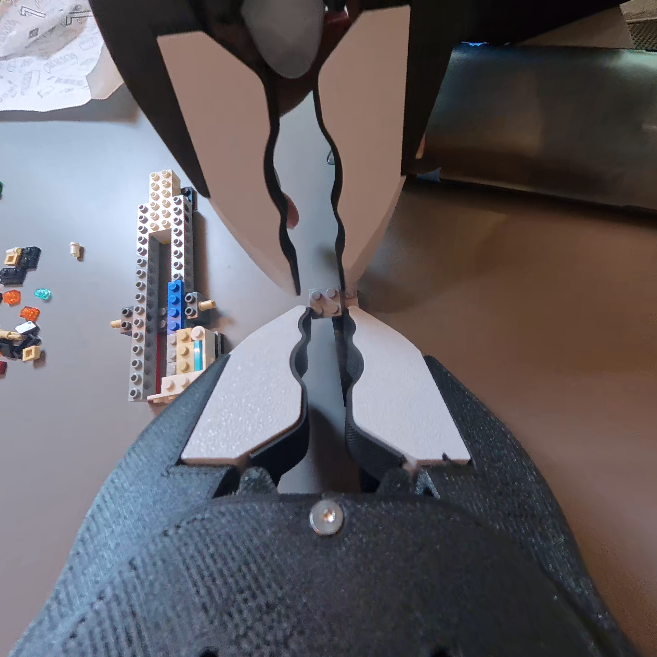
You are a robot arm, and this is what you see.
Which is the more faraway one, the table at 89,149 or point 255,257? -> the table at 89,149
Which is the more faraway one, point 290,244 or point 430,293? -> point 430,293
Which is the more faraway one, point 555,372 or point 591,98? -> point 591,98
What distance separates point 311,284 from the camera? Roughly is fine. -> 17cm
How distant is point 591,98 from point 430,293? Roughly is fine. -> 14cm
Give me the range from the camera to point 572,223. Roughly is fine. -> 15cm
